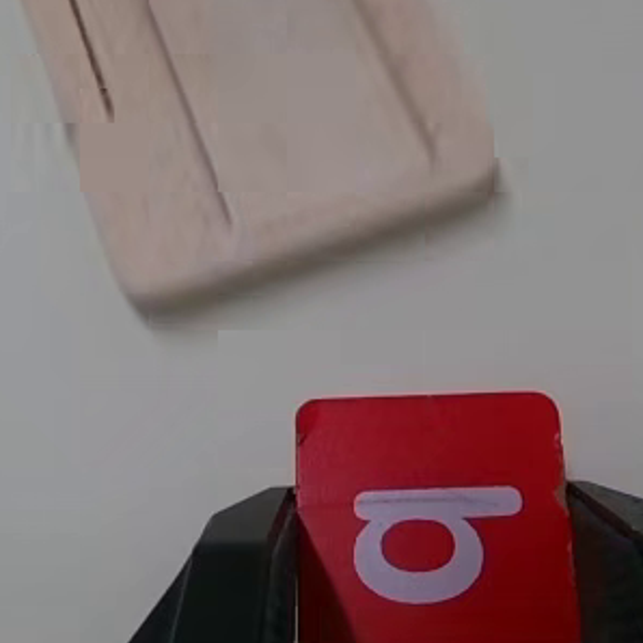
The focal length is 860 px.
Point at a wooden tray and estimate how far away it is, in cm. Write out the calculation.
Location: (249, 91)
Endpoints: (64, 121), (429, 1)
Apparent size = sqrt((429 - 64)^2 + (121 - 1)^2) = 384 px
True size ≈ 6.3 cm
Distance from the camera = focal length * true size / apparent size = 860 * 6.3 / 384 = 14.1 cm
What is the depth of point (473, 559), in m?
0.094
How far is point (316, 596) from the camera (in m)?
0.094
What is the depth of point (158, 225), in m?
0.127
